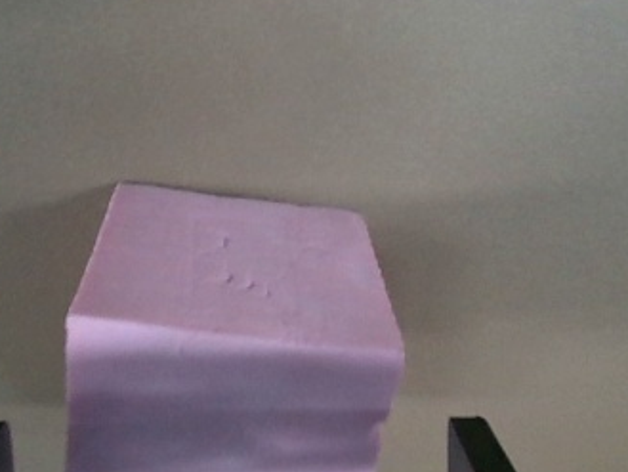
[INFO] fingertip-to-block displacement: right 0.2 cm, up 2.9 cm, back 2.6 cm
